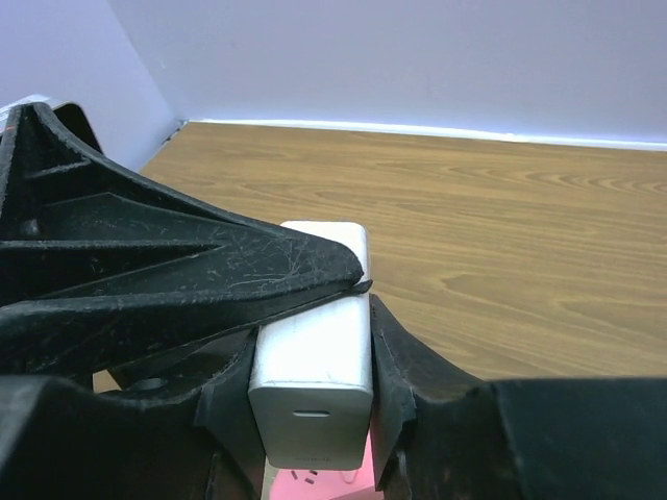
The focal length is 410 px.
[request] How far back from the lens is the spot at [422, 129] (inches)?
[reply] Approx. 23.2 inches
[request] Distance from camera to the spot at [586, 228] minus distance to the spot at [560, 369]: what is it (inches)?
[reply] Approx. 3.2 inches
[request] Compute the depth of the spot at [187, 160] in camera coordinates. (in inches)
[reply] Approx. 27.0 inches
[request] Looking at this photo, what's the depth of the spot at [579, 121] (inches)?
[reply] Approx. 19.6 inches
[request] Length of the straight line joining the spot at [586, 228] and the spot at [328, 417] (inches)?
[reply] Approx. 16.3 inches
[request] how far the spot at [560, 369] from the spot at [422, 129]
(in inches)
[reply] Approx. 14.9 inches
[request] In terms of distance from the camera, by what margin does the spot at [505, 233] exceed the spot at [328, 417] (inches)?
[reply] Approx. 13.2 inches
